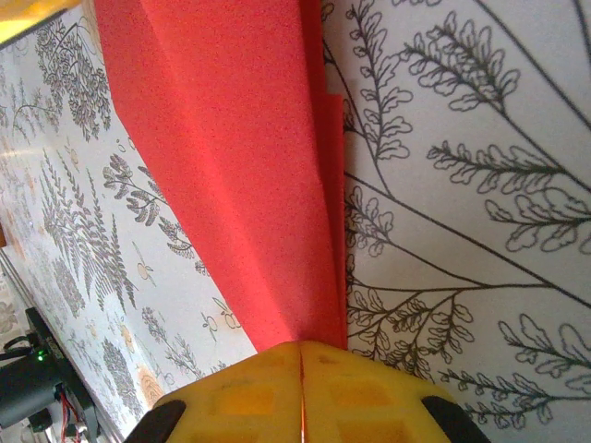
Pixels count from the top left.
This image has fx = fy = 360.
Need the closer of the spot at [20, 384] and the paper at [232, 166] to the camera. the paper at [232, 166]
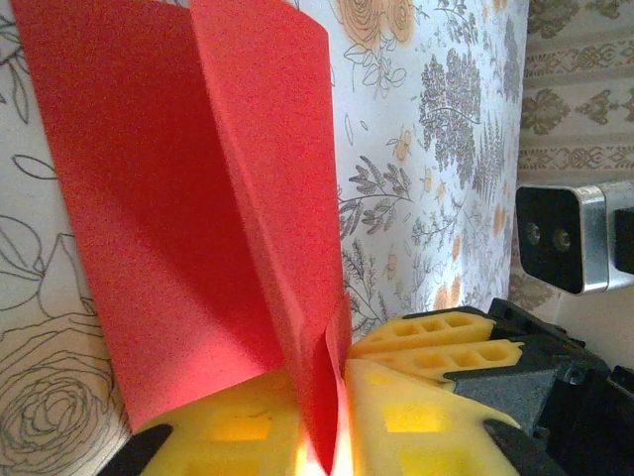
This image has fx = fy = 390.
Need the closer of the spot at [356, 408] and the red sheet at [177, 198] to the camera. the spot at [356, 408]
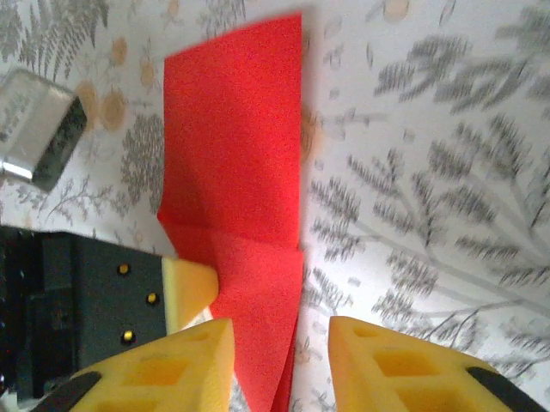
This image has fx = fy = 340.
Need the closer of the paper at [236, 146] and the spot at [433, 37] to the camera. the spot at [433, 37]
